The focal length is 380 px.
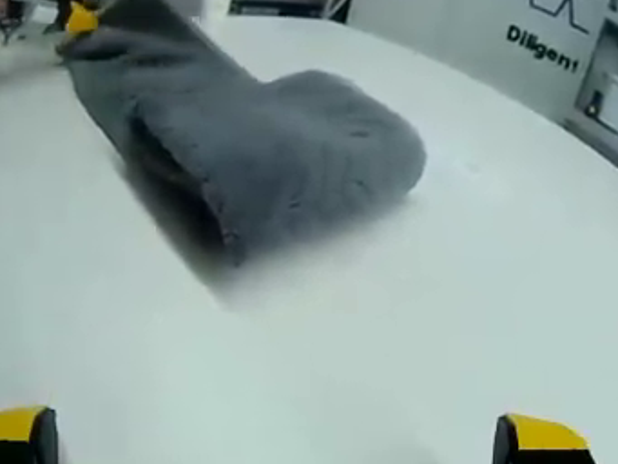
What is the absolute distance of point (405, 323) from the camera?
0.190 m

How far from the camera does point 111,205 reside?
209mm

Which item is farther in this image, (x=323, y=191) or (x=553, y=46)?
(x=553, y=46)

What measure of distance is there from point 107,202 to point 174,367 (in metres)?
0.122

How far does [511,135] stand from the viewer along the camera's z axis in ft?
1.720

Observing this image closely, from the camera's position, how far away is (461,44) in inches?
87.10

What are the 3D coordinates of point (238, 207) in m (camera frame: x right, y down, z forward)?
(-0.032, -0.011, 0.175)

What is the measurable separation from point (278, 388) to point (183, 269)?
0.078 meters

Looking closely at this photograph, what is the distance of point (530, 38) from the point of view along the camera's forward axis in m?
1.912

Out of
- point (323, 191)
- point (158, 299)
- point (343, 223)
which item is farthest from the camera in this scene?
point (343, 223)

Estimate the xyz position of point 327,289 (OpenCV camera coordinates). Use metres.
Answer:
(0.010, 0.029, 0.197)

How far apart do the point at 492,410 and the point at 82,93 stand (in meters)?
0.423

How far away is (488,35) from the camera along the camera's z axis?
207.7cm

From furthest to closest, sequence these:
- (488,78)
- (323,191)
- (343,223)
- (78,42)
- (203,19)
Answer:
(488,78) > (203,19) > (78,42) > (343,223) > (323,191)

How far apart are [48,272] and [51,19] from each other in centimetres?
35.1

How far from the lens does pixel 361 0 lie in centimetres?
242.9

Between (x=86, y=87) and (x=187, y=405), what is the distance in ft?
1.125

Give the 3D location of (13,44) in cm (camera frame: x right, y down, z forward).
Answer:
(-53.0, -35.9, 48.7)

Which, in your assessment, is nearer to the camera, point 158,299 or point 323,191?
point 158,299

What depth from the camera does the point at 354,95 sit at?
0.281 meters

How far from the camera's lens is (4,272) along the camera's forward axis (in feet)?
0.492

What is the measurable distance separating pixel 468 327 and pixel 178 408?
0.156m
